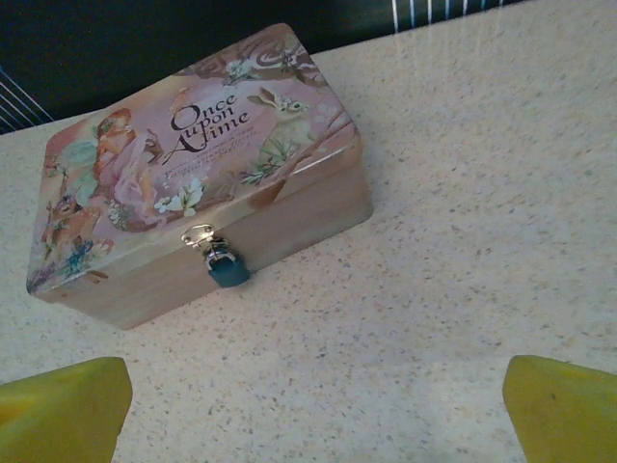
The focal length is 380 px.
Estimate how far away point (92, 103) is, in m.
0.528
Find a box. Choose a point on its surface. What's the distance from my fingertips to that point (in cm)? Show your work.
Where the fingertips would meet: at (315, 375), depth: about 9.3 cm
Box: at (224, 169), depth: about 25.5 cm
Forward = object depth - fingertip depth = 25.5 - 9.3 = 16.2 cm
Right of the fingertips: about -5.9 cm
Down from the fingertips: about -7.9 cm
Distance = sqrt(forward^2 + right^2 + down^2) = sqrt(16.2^2 + (-5.9)^2 + (-7.9)^2) = 19.0 cm
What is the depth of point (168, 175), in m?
0.270
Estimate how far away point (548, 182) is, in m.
0.277
